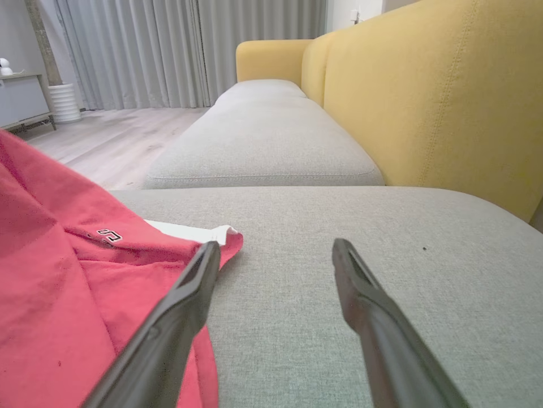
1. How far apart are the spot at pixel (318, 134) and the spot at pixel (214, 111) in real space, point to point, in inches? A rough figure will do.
22 inches
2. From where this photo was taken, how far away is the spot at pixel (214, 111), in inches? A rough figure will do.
45 inches
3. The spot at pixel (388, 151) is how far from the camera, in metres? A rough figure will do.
0.68 metres
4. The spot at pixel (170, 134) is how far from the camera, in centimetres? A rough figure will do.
243 centimetres
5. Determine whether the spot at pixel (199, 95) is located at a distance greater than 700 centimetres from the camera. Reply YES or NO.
NO
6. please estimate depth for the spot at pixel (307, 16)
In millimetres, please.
3324 millimetres
